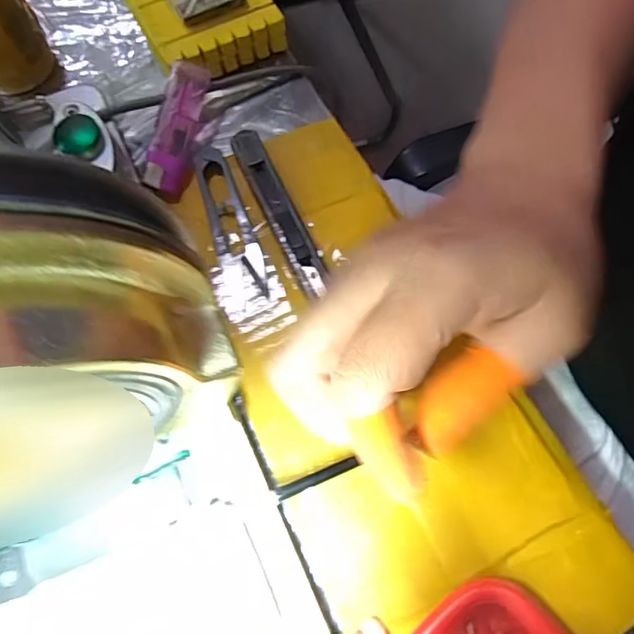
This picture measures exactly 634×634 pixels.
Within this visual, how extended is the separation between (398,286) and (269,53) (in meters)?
0.264

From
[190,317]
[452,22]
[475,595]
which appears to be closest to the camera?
[190,317]

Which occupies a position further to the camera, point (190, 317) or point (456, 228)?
point (456, 228)

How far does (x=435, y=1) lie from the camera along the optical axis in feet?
4.950

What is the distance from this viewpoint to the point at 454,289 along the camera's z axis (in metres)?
0.153

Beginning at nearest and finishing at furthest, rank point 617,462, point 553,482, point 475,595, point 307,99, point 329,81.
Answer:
point 475,595, point 553,482, point 617,462, point 307,99, point 329,81

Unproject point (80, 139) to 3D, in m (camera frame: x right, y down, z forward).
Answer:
(-0.120, -0.093, 0.278)

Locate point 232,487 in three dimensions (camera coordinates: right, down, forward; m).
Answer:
(-0.036, 0.076, 0.239)

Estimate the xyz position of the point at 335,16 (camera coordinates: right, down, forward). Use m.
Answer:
(0.050, -0.667, 1.133)

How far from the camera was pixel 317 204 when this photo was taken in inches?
12.01

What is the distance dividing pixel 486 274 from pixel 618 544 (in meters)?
0.167

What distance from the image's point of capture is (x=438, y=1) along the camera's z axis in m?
1.514

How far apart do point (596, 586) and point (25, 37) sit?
441 mm

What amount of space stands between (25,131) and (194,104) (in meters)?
0.100

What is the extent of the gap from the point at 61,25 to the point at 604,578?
1.556 ft

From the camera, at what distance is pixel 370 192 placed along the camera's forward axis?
30.5cm

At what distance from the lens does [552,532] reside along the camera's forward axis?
0.765ft

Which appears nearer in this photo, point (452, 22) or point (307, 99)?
point (307, 99)

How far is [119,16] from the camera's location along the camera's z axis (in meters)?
0.379

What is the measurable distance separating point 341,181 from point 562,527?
21.6cm

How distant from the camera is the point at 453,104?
1278 millimetres

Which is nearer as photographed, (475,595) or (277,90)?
(475,595)

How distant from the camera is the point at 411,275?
156 millimetres
